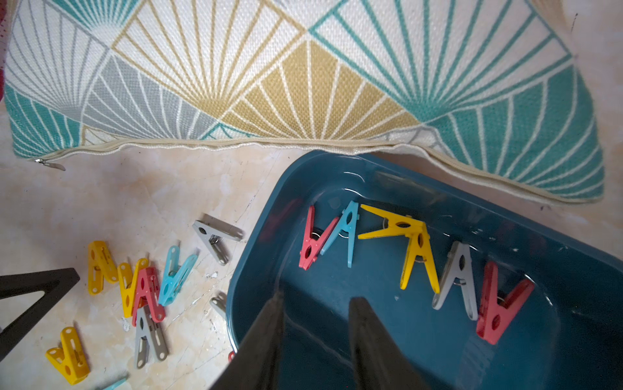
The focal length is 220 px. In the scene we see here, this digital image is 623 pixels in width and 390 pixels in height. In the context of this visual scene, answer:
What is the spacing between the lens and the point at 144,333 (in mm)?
228

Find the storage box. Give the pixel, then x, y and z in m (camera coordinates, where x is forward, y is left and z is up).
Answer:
(421, 344), at (0.184, -0.091, -0.120)

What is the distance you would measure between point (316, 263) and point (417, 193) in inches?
4.30

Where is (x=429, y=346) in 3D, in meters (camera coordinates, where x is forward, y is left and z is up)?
(0.183, -0.097, -0.121)

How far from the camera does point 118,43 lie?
13.6 cm

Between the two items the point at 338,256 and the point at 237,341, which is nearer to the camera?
the point at 237,341

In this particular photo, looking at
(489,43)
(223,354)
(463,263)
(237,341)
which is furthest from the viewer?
(223,354)

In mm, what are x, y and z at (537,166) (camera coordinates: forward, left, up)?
(113, -117, 12)

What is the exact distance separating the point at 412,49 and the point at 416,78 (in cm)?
1.2

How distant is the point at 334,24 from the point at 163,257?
0.909 feet

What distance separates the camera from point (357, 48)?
108mm

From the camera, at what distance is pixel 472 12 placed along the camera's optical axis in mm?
94

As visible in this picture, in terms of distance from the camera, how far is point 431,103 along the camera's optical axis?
0.367 feet

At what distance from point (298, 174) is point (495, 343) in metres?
0.203

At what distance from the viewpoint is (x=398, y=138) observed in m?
0.136

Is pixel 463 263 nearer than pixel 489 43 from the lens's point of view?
No

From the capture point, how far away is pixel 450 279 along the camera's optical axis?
0.182 m

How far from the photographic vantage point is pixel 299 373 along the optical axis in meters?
0.172
